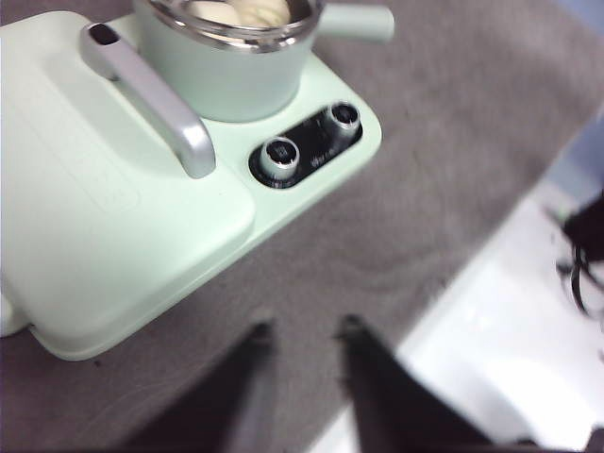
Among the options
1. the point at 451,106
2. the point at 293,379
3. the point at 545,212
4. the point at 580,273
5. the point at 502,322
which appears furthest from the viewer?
the point at 451,106

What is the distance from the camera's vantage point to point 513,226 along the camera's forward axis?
0.495 m

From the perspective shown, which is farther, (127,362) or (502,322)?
(502,322)

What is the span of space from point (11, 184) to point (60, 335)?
4.22 inches

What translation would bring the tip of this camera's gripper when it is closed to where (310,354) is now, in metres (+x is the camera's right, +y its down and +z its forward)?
(0.000, 0.079, 0.241)

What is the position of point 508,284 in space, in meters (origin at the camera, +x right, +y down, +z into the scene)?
(0.209, 0.060, 0.452)

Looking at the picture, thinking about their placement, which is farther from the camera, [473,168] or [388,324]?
[473,168]

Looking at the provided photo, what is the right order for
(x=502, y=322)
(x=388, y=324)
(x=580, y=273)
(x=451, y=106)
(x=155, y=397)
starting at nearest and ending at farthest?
1. (x=155, y=397)
2. (x=388, y=324)
3. (x=502, y=322)
4. (x=580, y=273)
5. (x=451, y=106)

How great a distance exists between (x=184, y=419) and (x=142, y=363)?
28.3 centimetres

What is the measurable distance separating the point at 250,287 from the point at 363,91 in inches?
11.77

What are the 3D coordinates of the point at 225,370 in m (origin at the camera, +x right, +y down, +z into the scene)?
(-0.018, 0.030, 0.090)

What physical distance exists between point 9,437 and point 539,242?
1.714 ft

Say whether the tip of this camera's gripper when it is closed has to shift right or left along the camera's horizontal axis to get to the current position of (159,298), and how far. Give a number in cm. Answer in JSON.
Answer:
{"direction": "left", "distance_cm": 10.1}

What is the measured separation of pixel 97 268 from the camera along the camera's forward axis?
26.8cm

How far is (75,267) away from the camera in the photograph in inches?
10.44

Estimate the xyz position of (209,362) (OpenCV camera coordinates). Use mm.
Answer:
(-79, 108, 340)

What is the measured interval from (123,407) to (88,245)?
124mm

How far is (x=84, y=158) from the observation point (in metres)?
0.301

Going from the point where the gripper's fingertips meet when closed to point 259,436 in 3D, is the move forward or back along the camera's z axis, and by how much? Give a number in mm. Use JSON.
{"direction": "back", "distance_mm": 24}

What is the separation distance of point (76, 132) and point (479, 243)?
397mm

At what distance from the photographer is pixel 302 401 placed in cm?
34.5

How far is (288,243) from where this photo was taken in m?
0.409

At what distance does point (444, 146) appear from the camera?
0.527m

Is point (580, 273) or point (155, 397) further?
point (580, 273)

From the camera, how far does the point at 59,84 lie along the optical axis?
1.062 ft

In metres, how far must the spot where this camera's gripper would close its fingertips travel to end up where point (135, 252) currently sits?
0.193

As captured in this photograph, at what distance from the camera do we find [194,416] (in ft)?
0.245
